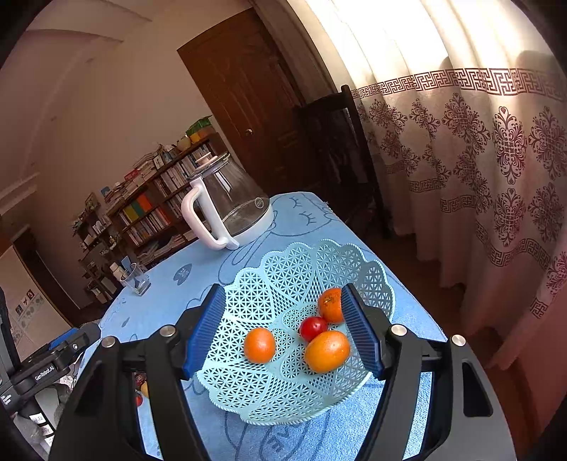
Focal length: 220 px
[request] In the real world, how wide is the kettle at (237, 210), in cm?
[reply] 19.2
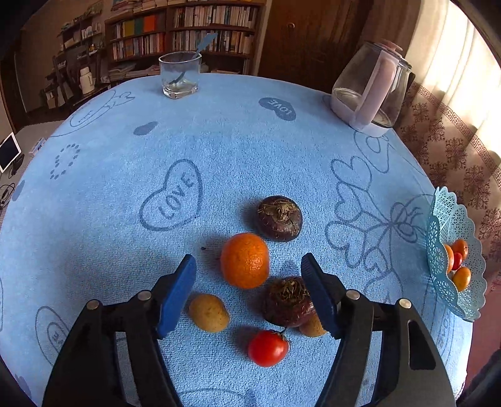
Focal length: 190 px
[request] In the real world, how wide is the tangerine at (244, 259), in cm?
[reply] 3.2
